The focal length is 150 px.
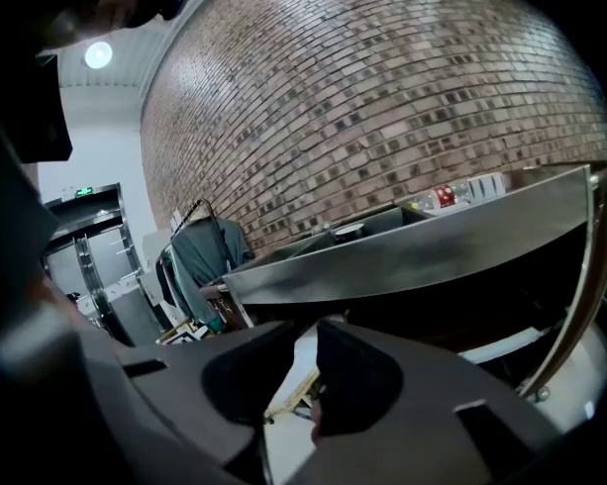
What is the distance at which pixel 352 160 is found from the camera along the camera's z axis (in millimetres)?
578

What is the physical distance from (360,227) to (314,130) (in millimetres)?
567

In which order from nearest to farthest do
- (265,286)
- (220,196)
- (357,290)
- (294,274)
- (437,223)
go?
(437,223), (357,290), (294,274), (265,286), (220,196)

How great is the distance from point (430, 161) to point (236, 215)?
1.120 meters

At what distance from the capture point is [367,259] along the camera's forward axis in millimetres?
173

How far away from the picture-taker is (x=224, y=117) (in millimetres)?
791

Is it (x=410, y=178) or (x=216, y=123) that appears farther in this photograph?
(x=216, y=123)

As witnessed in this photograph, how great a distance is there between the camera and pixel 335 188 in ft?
2.128

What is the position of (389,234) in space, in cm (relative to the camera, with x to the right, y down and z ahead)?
(9.6, -1.0, 15.3)

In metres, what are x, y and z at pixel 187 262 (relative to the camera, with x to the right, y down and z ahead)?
(-0.633, 0.110, 0.700)

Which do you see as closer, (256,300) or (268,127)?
(256,300)

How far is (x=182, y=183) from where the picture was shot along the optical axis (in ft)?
4.122

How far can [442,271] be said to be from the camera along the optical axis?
134 mm

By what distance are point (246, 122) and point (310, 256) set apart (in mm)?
982

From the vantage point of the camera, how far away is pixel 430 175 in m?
0.455

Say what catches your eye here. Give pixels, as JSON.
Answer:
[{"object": "brick wall", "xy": [385, 103]}]

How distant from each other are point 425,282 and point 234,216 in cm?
109.5

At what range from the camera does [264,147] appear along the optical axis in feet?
2.415
